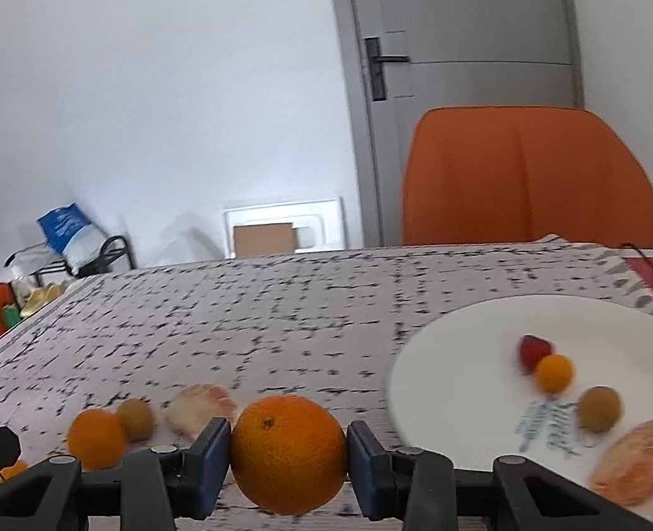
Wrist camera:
is the spot at x=401, y=75 nearer to camera compared to the spot at x=569, y=278
True or false?
Answer:
False.
Camera distance of the spot at x=277, y=140? No need to be exact.
Answer:
6 ft.
Quick one: depth of the spot at x=526, y=340? No need to be exact.
Answer:
1 ft.
What's the spatial distance between the spot at x=499, y=19 and the spot at x=277, y=140? No need to be exact.
Answer:
3 ft.
